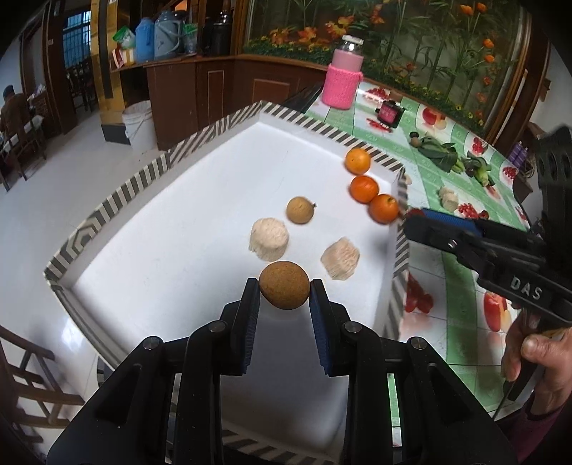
Question: Give your best guess for how wide the smaller orange at x=364, y=187 is.
Answer: 0.03 m

Question: How far is the white tray at x=161, y=270 located from the rough brown round fruit at x=285, y=284?
Answer: 0.10 m

Question: Depth-wise, the smaller orange at x=364, y=187 or the white tray: which comes first?
Answer: the white tray

